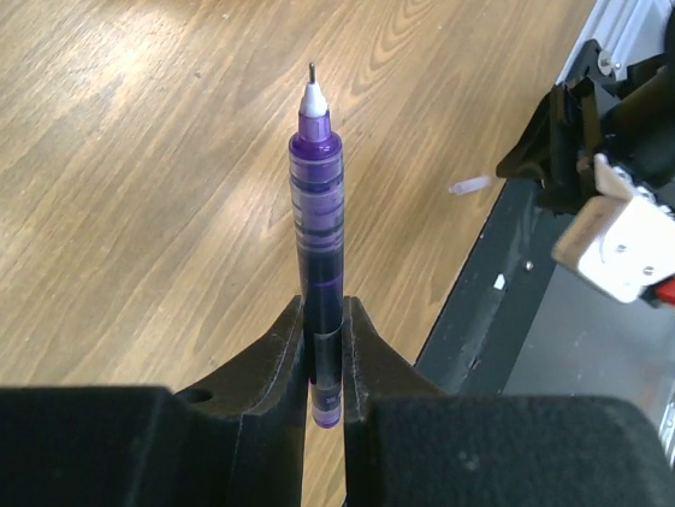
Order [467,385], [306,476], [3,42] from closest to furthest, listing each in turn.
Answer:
[3,42] → [306,476] → [467,385]

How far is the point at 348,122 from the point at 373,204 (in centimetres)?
6.8

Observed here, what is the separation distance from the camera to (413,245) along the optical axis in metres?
0.41

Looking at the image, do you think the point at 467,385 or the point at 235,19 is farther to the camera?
the point at 467,385

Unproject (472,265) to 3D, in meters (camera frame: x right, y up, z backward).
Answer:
(0.131, -0.012, -0.455)

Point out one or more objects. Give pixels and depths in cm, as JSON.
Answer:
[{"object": "purple pen", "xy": [317, 194], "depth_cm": 8.5}]

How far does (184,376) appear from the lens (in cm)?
31.0

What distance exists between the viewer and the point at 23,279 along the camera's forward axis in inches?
10.22

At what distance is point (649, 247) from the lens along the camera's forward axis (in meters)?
0.22

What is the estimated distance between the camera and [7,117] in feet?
0.82

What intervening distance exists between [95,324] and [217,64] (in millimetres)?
181

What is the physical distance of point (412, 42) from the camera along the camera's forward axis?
1.310ft

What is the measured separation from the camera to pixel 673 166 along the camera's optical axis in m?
0.26

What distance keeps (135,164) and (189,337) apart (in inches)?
4.52

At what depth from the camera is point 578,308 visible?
0.56 meters

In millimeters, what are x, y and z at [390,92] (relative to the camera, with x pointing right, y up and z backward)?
(44, 134, -389)

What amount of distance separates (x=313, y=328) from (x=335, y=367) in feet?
0.05

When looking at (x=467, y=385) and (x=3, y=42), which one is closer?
(x=3, y=42)
